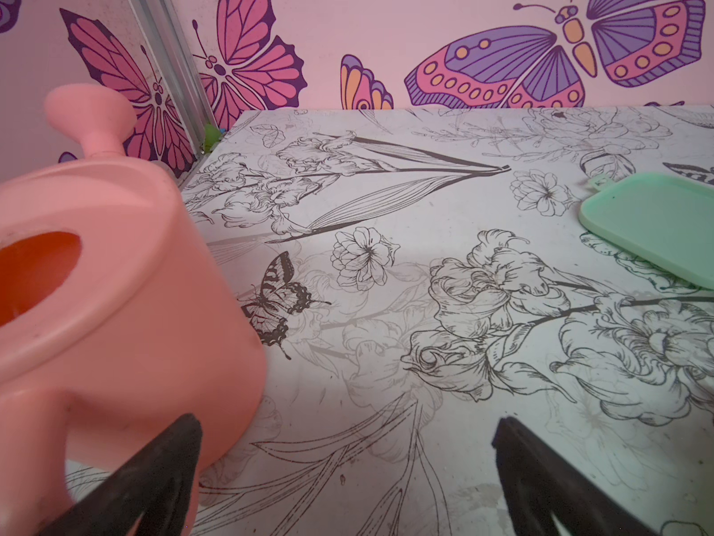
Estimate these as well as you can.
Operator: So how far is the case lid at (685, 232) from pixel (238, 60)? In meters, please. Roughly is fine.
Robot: Roughly 0.50 m in a straight line.
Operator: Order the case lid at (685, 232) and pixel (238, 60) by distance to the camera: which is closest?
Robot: The case lid at (685, 232), by the look of it.
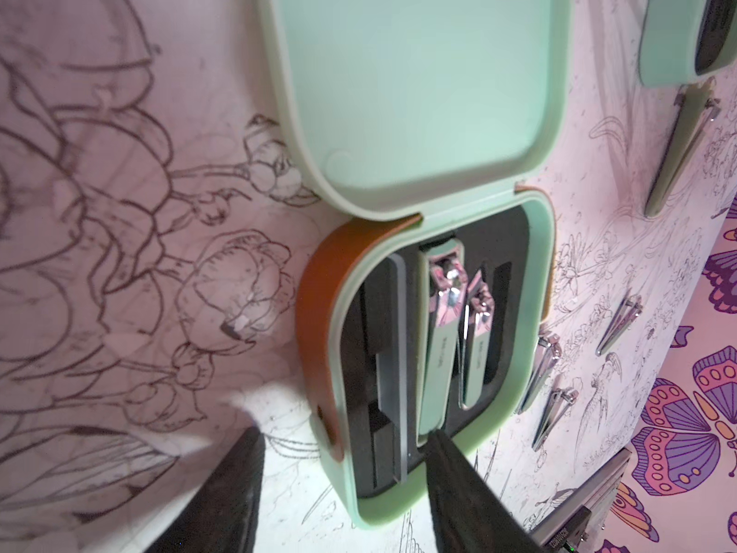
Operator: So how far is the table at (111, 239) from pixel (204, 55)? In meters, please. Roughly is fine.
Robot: Roughly 0.04 m in a straight line.
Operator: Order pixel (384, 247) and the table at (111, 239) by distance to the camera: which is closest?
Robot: The table at (111, 239), by the look of it.
